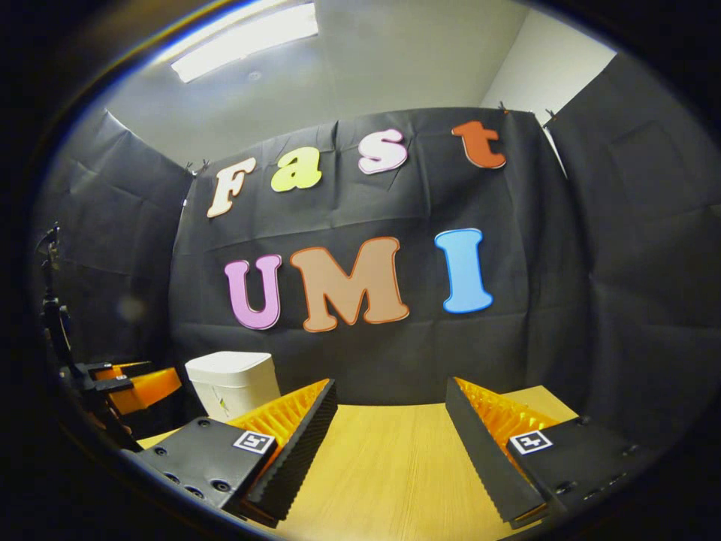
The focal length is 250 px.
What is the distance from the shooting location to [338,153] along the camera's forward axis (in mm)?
918

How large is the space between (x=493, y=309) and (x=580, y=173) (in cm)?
67.7

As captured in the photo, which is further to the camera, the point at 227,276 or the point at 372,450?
the point at 227,276

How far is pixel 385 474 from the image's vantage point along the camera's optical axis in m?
0.35

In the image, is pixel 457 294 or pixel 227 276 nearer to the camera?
pixel 457 294

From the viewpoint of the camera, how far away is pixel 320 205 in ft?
2.90

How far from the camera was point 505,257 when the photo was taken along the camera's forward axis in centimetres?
68.9

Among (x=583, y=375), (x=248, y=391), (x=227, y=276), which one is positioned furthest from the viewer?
(x=227, y=276)

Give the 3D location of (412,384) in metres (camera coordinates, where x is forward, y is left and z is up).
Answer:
(0.715, -0.164, -0.418)

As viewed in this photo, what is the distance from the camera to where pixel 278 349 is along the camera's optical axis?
2.761 ft

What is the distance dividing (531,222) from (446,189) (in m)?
0.31

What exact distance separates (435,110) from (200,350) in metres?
1.63

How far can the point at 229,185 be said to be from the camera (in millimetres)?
1067

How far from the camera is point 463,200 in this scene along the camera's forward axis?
74.3 cm

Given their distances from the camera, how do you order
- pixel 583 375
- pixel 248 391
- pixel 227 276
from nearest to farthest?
pixel 248 391
pixel 583 375
pixel 227 276

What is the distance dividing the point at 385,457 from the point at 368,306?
511 millimetres

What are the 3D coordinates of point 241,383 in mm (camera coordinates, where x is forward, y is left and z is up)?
(441, 269, -267)

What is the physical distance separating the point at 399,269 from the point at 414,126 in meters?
0.66

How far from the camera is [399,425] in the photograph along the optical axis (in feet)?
1.89

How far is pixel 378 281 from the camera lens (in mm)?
773

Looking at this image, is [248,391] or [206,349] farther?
[206,349]

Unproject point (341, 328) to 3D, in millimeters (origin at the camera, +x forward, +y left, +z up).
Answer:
(790, 65, -213)

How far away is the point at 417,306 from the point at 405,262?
0.16 meters
